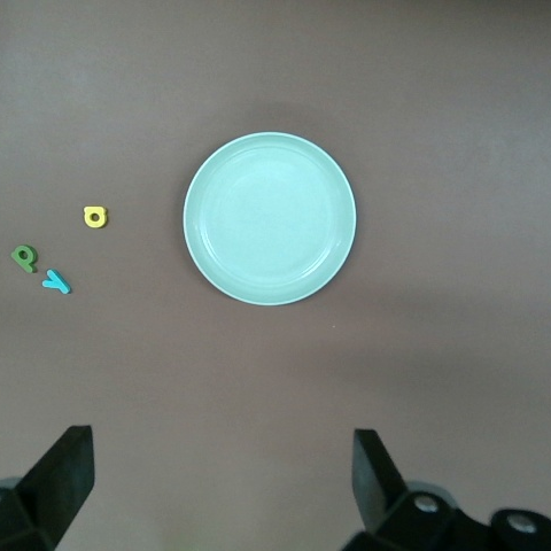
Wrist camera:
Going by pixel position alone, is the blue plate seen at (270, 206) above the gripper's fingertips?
Yes.

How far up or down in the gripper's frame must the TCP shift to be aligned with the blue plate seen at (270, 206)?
It's 10.1 centimetres up.

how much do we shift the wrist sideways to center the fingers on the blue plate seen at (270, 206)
It's 3.1 centimetres right.

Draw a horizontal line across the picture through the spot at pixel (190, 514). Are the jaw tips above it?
Yes.

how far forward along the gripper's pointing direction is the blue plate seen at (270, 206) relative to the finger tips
Roughly 37.5 centimetres ahead of the tips.

